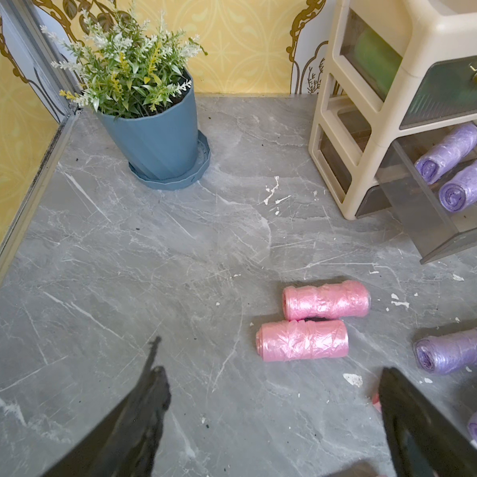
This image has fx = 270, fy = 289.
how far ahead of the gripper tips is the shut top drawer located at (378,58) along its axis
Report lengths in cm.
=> It's 26.3 cm.
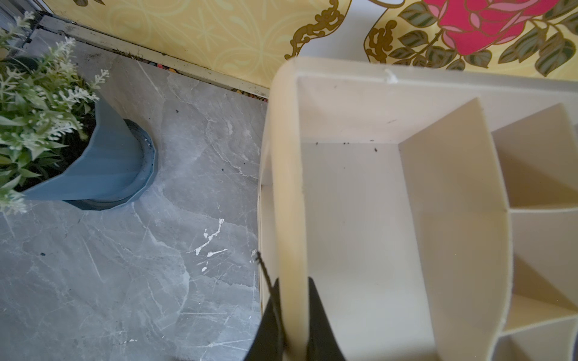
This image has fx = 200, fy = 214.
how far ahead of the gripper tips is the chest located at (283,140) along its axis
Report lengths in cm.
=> It's 1.1 cm.
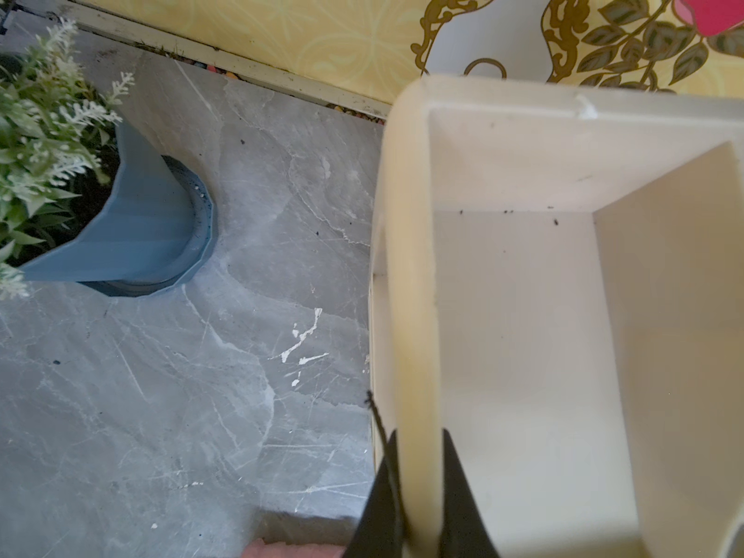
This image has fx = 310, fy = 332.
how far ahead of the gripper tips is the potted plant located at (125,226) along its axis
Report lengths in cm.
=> It's 14.2 cm.
